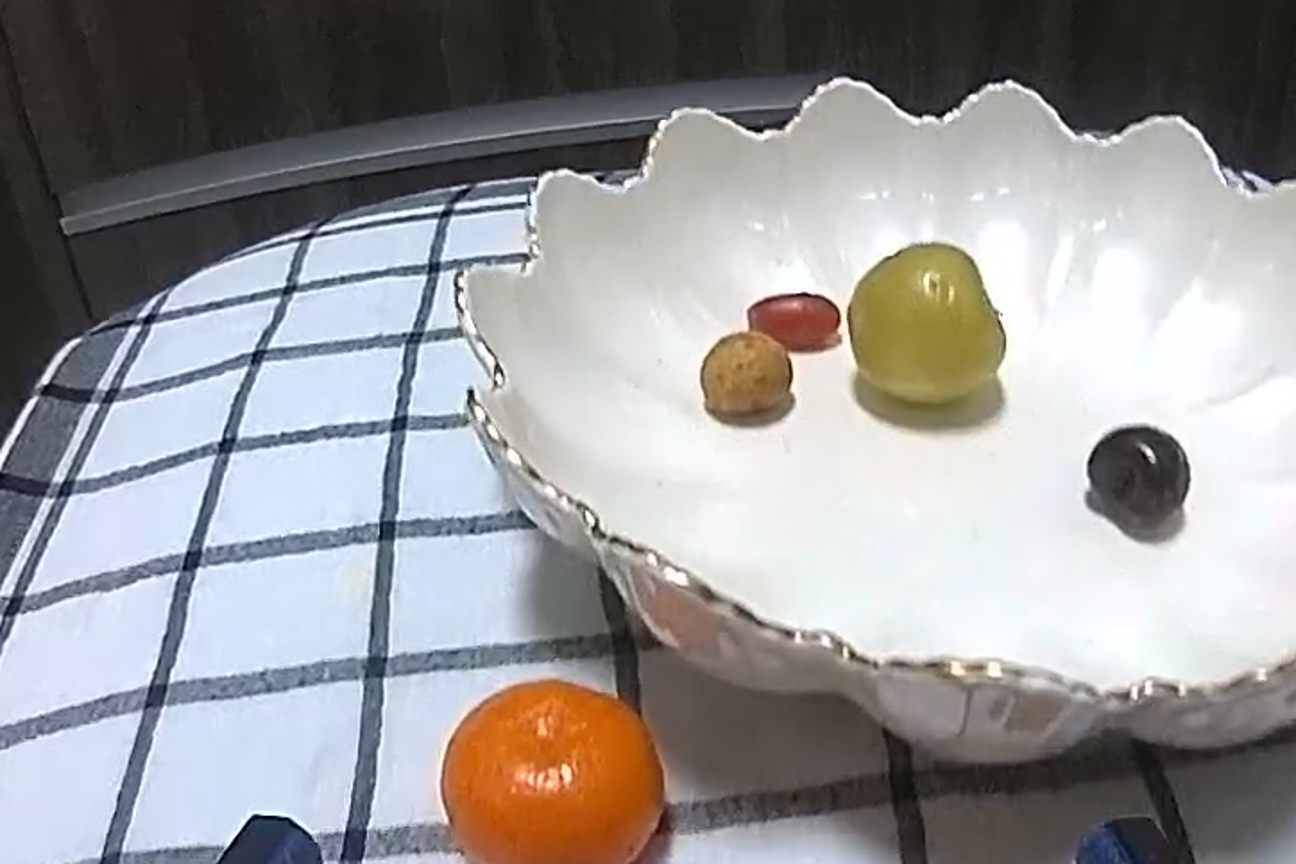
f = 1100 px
The dark cherry is placed, relative to the checked cloth at x=355, y=573, to the right in this shot.
If the robot picked up the checked cloth at x=355, y=573, it would carry it to the green fruit at x=922, y=326 by moving it to the right in the frame.
Compared with the checked cloth at x=355, y=573, the small brown fruit at x=749, y=376 sits to the right in the photo.
In image terms, the vertical direction the green fruit at x=922, y=326 must move to reach the dark cherry is down.
